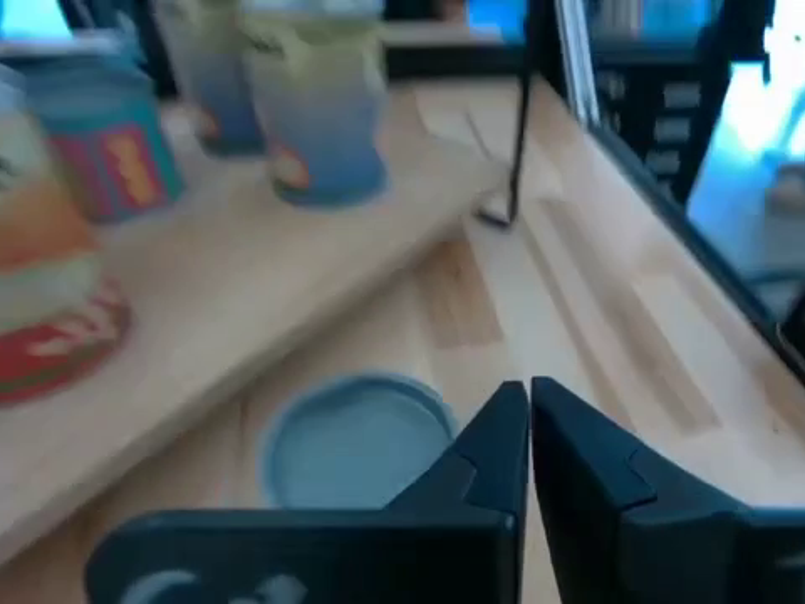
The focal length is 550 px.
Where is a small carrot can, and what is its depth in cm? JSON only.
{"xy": [31, 312], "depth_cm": 17.8}
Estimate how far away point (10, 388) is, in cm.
18.8
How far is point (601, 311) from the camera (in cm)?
31.1
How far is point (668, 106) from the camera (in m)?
0.607
